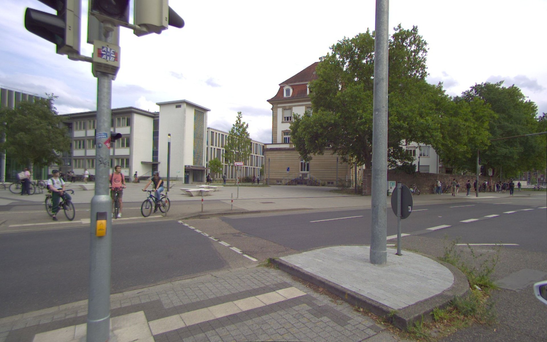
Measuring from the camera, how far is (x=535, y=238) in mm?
7116

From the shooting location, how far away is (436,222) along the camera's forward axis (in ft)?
31.5

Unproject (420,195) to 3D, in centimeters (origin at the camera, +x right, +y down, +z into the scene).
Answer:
(1229, 185, 2371)

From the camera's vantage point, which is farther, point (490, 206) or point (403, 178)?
point (403, 178)

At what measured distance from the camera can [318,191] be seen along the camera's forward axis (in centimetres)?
2413

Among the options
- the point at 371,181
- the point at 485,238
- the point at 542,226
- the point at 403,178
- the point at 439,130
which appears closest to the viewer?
the point at 371,181

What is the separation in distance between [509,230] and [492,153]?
134 feet

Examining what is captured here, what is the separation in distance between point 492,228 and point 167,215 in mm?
10994

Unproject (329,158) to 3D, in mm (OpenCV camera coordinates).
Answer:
(8548, -2206, 44361)

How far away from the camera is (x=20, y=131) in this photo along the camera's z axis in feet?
49.7

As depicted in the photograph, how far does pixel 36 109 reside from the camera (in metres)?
16.6

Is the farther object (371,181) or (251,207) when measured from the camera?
(251,207)

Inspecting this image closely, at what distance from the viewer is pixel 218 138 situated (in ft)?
239

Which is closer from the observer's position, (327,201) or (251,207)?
(251,207)

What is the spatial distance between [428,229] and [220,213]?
754 cm

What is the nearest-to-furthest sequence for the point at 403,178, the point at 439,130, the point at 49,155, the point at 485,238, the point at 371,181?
the point at 371,181, the point at 485,238, the point at 49,155, the point at 439,130, the point at 403,178

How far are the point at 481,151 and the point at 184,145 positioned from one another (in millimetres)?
46128

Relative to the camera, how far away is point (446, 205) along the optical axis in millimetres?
15979

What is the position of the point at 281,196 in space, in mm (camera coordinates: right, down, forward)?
(375, 1503, 18561)

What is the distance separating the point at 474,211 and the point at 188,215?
41.9ft

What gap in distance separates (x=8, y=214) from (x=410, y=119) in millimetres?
24799

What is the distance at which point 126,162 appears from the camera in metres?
44.5

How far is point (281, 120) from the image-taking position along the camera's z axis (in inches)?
2018
